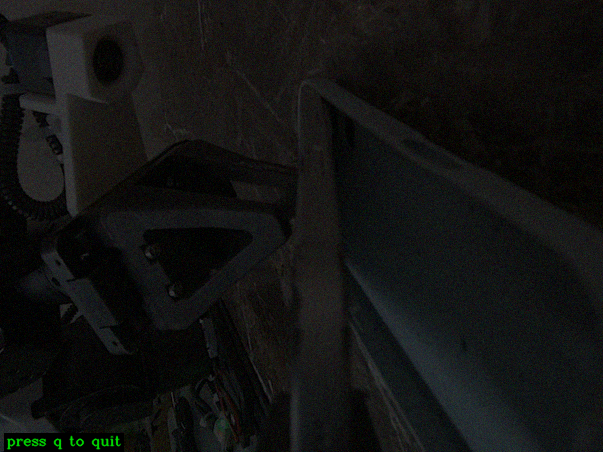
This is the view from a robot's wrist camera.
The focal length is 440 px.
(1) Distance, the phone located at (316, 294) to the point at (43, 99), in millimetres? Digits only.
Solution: 187
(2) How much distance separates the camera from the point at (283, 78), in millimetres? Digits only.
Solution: 222
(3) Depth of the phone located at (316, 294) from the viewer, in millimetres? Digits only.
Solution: 63
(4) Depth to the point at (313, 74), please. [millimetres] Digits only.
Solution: 191
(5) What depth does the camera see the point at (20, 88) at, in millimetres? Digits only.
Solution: 195
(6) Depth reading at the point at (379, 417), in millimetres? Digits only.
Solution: 199
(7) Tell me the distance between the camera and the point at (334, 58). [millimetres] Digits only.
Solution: 173
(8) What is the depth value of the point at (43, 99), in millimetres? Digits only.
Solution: 195
